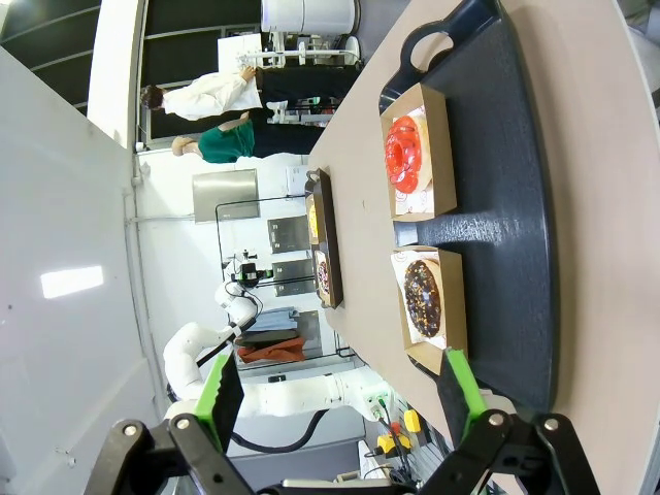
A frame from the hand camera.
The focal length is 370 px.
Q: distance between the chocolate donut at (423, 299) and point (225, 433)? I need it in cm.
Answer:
Around 34.3 centimetres
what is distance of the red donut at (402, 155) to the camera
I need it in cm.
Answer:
Around 41.9 centimetres
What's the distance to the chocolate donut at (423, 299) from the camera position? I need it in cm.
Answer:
Around 42.1 centimetres
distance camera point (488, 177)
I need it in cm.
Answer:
Around 32.4 centimetres
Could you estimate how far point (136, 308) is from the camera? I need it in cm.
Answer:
Around 401.4 centimetres
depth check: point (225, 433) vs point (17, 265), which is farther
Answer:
Point (17, 265)
